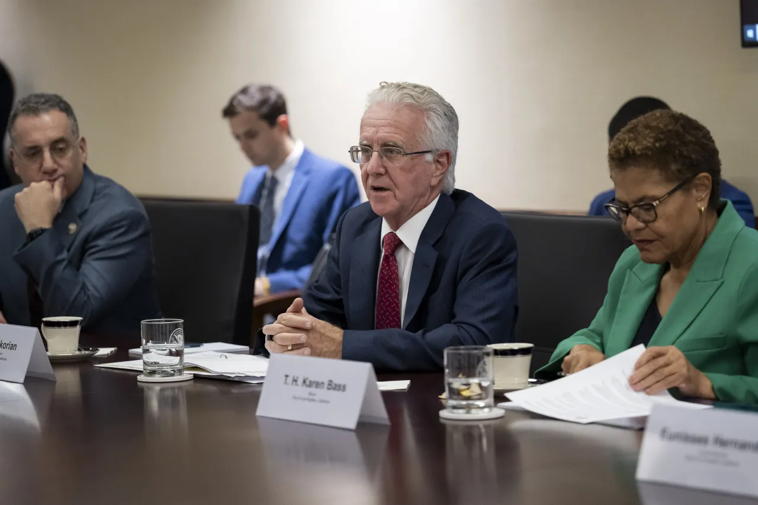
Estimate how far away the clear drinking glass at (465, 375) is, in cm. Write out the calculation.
Endpoints: (468, 346), (468, 413)
True span ≈ 10.8 cm
Span in pixels = 413 - 346 = 67 px
Focal length ≈ 2430 px
Distance from the camera = focal length * true span / span in pixels = 2430 * 10.8 / 67 = 391.7 cm
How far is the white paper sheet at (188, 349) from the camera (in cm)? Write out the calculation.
Endpoints: (128, 351), (249, 346)
True span ≈ 22.8 cm
Span in pixels = sqrt((249 - 128)^2 + (351 - 346)^2) = 121 px
Distance from the camera = focal length * true span / span in pixels = 2430 * 22.8 / 121 = 457.9 cm
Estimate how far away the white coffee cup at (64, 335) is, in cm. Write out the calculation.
Endpoints: (41, 328), (80, 328)
True span ≈ 7.4 cm
Span in pixels = 80 - 41 = 39 px
Distance from the camera = focal length * true span / span in pixels = 2430 * 7.4 / 39 = 461.1 cm
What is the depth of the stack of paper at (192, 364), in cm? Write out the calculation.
Endpoints: (94, 365), (263, 381)
True span ≈ 30.6 cm
Span in pixels = sqrt((263 - 94)^2 + (381 - 365)^2) = 170 px
Distance from the camera = focal length * true span / span in pixels = 2430 * 30.6 / 170 = 437.4 cm
